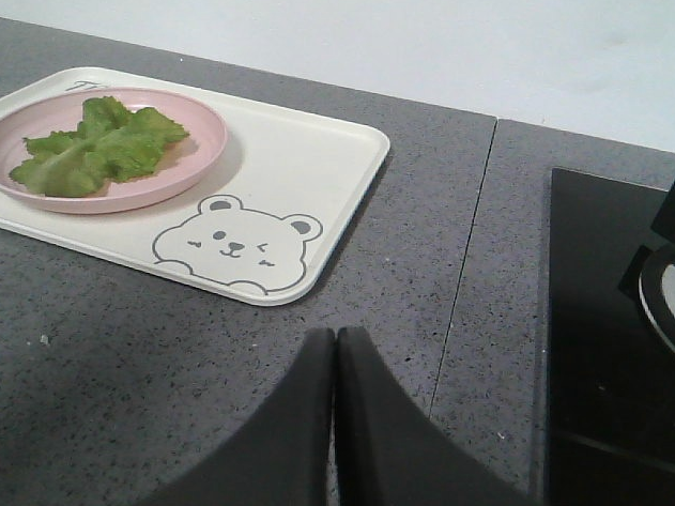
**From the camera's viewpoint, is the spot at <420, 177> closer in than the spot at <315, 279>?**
no

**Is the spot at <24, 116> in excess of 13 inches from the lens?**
yes

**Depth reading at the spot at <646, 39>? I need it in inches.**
approximately 20.7 inches

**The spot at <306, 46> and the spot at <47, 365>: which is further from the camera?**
the spot at <306, 46>

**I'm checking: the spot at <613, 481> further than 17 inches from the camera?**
no

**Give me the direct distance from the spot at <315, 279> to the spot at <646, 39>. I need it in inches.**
approximately 16.9 inches

